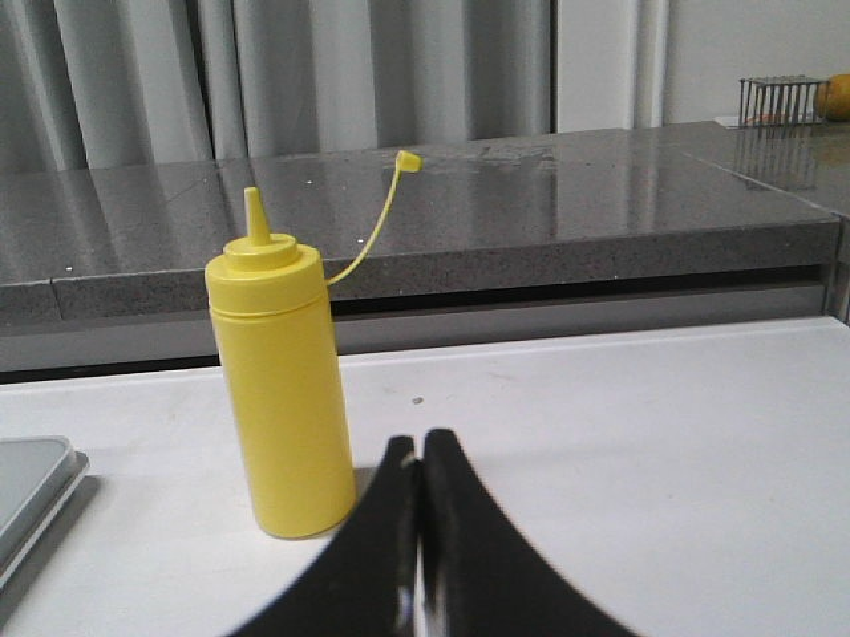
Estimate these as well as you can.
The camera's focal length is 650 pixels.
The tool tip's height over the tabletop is 19.4 centimetres.
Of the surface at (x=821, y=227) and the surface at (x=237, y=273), the surface at (x=237, y=273) is higher.
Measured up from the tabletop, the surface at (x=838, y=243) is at 7.2 centimetres.
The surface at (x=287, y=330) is 13.5 centimetres above the tabletop.
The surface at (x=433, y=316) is 3.0 centimetres above the tabletop.
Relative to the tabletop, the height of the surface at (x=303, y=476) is 4.3 centimetres.
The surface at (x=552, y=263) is 7.5 centimetres above the tabletop.
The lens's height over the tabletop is 26.7 centimetres.
